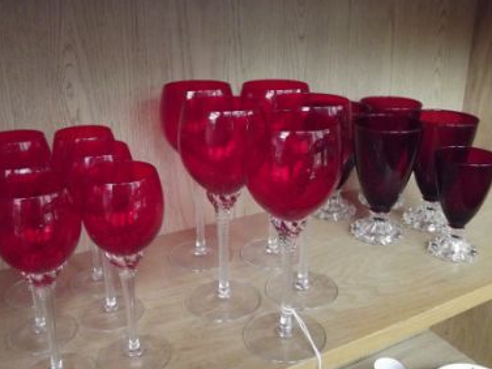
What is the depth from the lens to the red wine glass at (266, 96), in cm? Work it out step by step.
Edge pixels: (271, 79), (268, 267)
Real size across the line of sight ≈ 26.0 cm
Apparent size = √((271 − 268)² + (267 − 79)²) = 188 px
Focal length ≈ 520 px
Distance = focal length × real size ÷ apparent size = 520 × 26.0 ÷ 188 = 71.9 cm
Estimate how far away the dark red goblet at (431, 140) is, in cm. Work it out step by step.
Edge pixels: (451, 110), (430, 232)
Real size across the line of sight ≈ 18.4 cm
Apparent size = √((451 − 430)² + (232 − 110)²) = 124 px
Distance = focal length × real size ÷ apparent size = 520 × 18.4 ÷ 124 = 77.2 cm
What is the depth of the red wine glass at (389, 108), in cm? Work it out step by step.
Edge pixels: (417, 100), (395, 207)
Real size across the line of sight ≈ 18.0 cm
Apparent size = √((417 − 395)² + (207 − 100)²) = 109 px
Distance = focal length × real size ÷ apparent size = 520 × 18.0 ÷ 109 = 85.9 cm
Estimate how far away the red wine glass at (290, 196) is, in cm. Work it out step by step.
Edge pixels: (299, 110), (276, 362)
Real size across the line of sight ≈ 24.8 cm
Apparent size = √((299 − 276)² + (362 − 110)²) = 253 px
Distance = focal length × real size ÷ apparent size = 520 × 24.8 ÷ 253 = 51.0 cm
